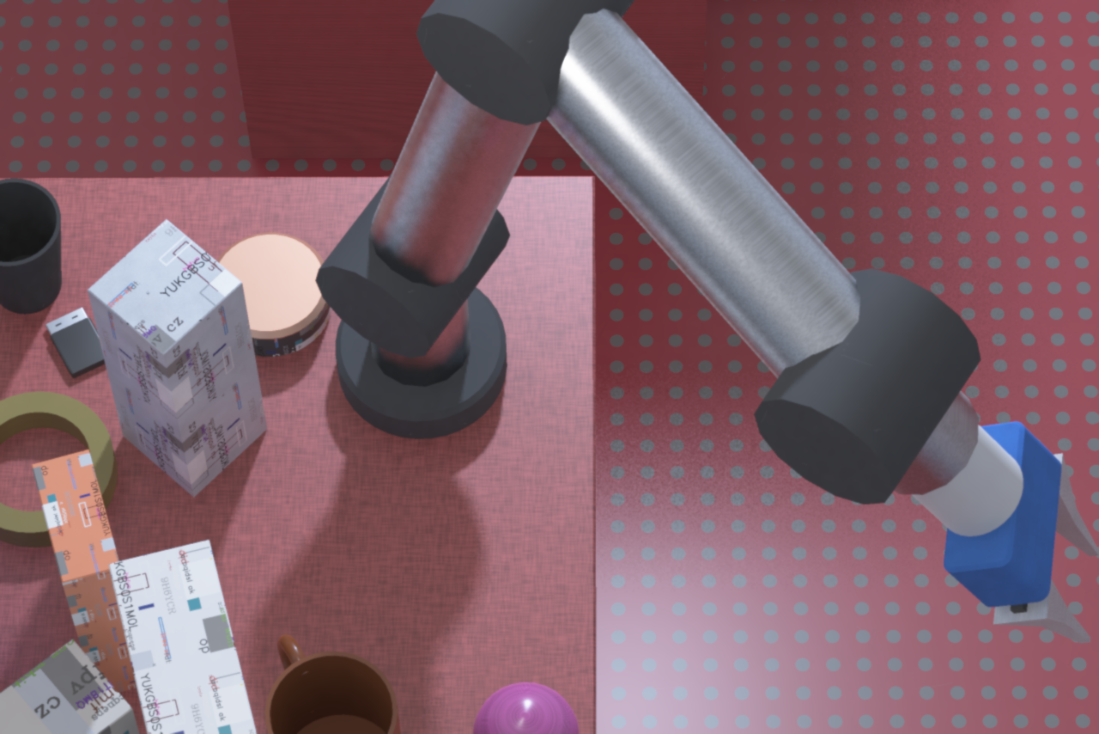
<question>Distance of the plug at [76, 342] from the lens, in m?</question>
<answer>2.71 meters</answer>
<question>I'm wondering how far the plug at [76, 342] is from pixel [851, 461]. In m, please.</question>
<answer>0.75 meters</answer>
<question>How far into the scene is the can at [279, 290], counting from the camera, in m?</question>
<answer>2.70 meters</answer>
<question>Can you tell how far the box at [85, 560] is from the camera, in m?</question>
<answer>2.44 meters</answer>
<question>Tell me the distance from the camera to pixel [616, 94]. In m, please.</question>
<answer>2.17 meters</answer>
<question>Can you tell how far pixel [377, 210] is from the camera, in m?</question>
<answer>2.52 meters</answer>
